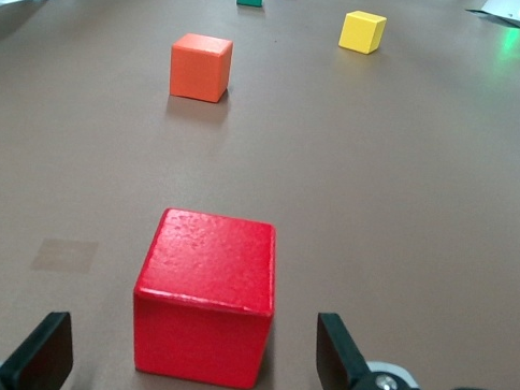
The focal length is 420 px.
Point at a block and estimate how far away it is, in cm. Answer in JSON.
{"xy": [204, 289], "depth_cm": 14.8}
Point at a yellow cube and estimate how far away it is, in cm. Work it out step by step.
Location: (362, 29)
Endpoints: (357, 51), (367, 13)
Apparent size = √((367 - 357)² + (51 - 13)²) = 39 px
True size ≈ 5.6 cm
Depth = focal length × true size / apparent size = 420 × 5.6 / 39 = 60.3 cm
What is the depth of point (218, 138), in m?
0.345
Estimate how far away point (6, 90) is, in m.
0.371
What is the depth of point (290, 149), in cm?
34.2
